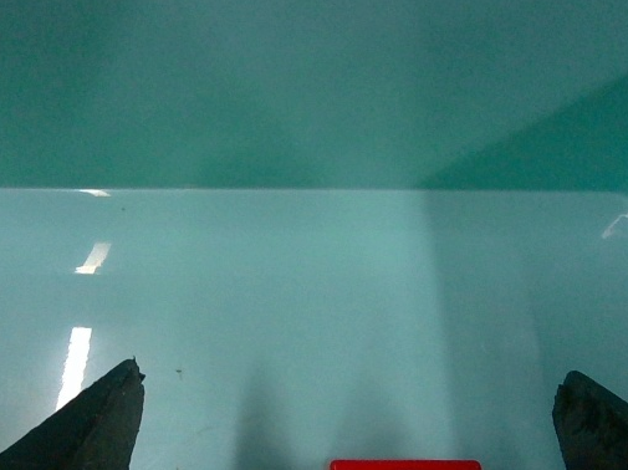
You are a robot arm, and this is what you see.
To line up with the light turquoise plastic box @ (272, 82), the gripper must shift left.
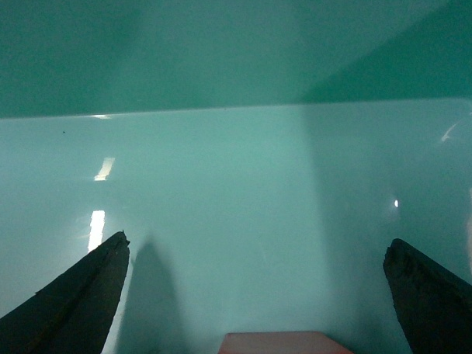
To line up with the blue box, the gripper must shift left.
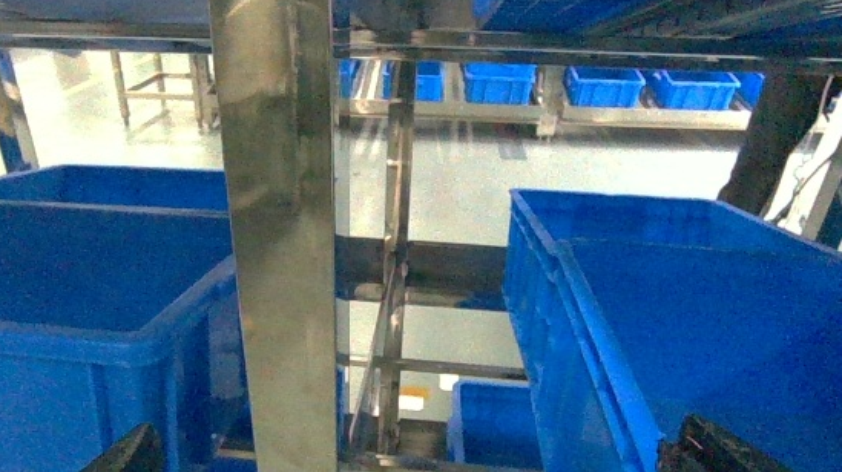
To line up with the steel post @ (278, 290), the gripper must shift left.
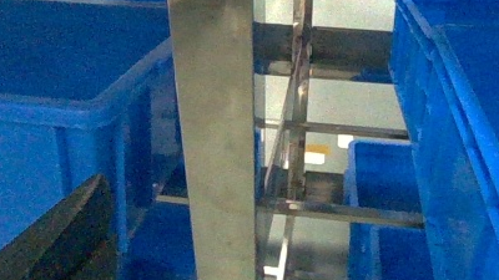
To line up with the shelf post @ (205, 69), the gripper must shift left.
